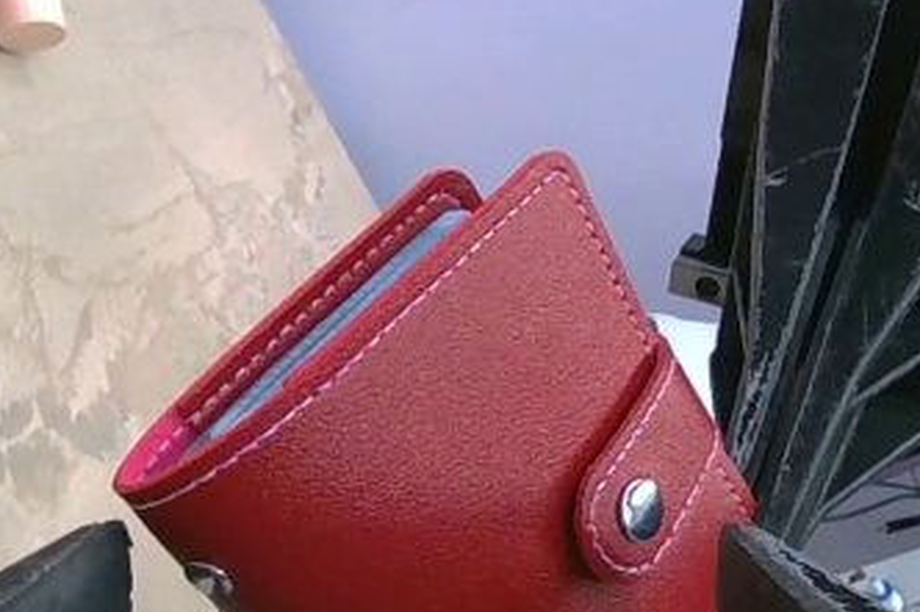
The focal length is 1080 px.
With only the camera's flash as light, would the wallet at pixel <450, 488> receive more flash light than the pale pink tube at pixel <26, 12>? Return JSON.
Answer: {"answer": "yes"}
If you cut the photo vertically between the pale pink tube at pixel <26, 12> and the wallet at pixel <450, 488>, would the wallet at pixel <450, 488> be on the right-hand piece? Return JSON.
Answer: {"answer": "yes"}
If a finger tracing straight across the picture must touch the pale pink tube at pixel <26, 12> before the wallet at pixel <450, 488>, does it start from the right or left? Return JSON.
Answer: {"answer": "left"}
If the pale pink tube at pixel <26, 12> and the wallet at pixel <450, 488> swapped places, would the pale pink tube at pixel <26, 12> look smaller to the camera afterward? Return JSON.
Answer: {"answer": "no"}
